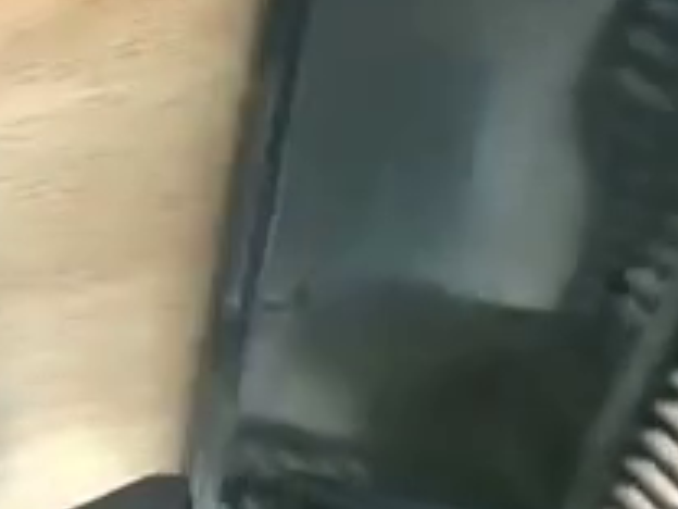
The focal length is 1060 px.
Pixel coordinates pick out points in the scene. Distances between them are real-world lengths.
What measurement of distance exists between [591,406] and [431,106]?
7.8cm

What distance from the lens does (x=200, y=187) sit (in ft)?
0.60

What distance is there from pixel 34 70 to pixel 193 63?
0.03 metres

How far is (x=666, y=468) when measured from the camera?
222 mm

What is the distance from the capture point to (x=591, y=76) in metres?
0.20

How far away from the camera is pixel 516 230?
20.8cm

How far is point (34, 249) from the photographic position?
179 mm

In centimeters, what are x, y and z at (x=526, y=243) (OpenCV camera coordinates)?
(3.3, -0.2, 21.0)

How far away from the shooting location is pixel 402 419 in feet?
0.74

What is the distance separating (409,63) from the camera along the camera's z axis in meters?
0.19

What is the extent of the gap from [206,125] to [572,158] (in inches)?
2.66

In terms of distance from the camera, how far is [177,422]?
0.21 metres

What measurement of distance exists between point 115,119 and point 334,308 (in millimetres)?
60

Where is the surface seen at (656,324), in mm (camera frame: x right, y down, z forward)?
(60, 14, 222)

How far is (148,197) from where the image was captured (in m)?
0.18

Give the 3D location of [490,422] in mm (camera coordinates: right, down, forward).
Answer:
(30, 35, 230)
